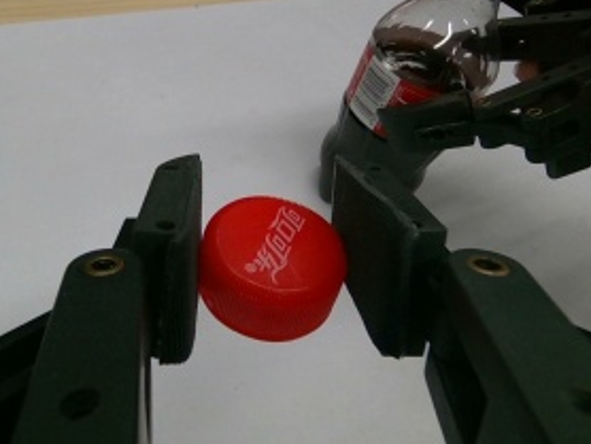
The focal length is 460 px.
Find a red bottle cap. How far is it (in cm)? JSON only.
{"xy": [273, 266], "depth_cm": 9.0}
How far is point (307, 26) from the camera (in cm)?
42.0
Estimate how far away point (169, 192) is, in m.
0.09
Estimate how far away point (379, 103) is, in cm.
22.7
